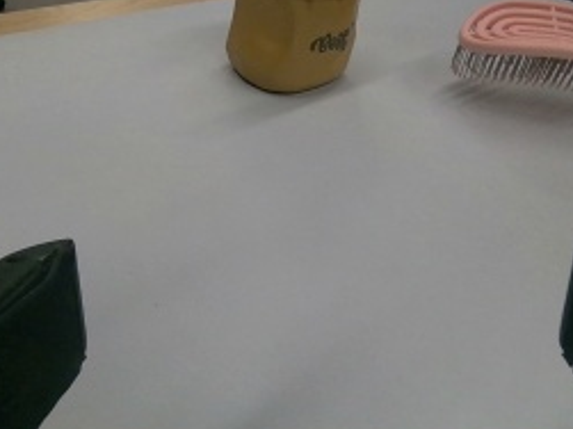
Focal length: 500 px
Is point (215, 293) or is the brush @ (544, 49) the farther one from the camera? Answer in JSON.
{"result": "brush @ (544, 49)"}
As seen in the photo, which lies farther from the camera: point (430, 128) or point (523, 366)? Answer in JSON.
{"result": "point (430, 128)"}
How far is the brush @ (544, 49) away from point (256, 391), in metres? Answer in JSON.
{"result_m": 0.280}
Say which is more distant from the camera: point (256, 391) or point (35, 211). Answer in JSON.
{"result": "point (35, 211)"}
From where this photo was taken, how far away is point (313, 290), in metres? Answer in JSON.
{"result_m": 0.198}
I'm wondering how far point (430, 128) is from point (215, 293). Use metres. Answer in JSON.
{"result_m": 0.187}
